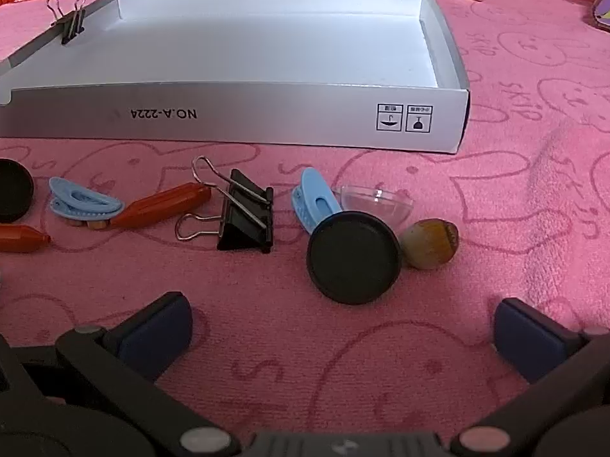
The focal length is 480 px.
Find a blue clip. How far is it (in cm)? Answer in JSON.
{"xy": [315, 202], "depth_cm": 18.6}
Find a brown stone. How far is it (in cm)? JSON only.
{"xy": [428, 242], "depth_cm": 17.1}
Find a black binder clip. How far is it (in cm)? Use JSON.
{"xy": [247, 219], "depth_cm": 18.1}
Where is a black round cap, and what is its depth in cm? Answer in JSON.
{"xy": [355, 259], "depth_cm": 16.5}
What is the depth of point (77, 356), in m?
0.075
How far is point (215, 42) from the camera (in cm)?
35.1
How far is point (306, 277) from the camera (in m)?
0.173
